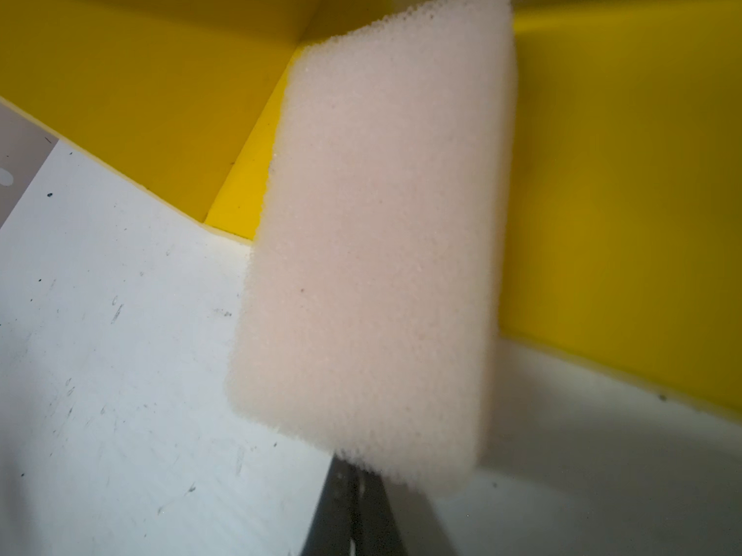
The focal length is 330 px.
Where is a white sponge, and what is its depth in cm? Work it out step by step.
Pixel: (349, 241)
Edges: (349, 459), (410, 10)
Size in the image = √((410 − 349)² + (459 − 10)²) = 453 px
Physical size ≈ 12.2 cm
Depth = focal length × physical size ÷ size in the image = 330 × 12.2 ÷ 453 = 8.9 cm
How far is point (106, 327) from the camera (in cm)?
19.2
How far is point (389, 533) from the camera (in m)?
0.063
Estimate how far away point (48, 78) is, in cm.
11.1
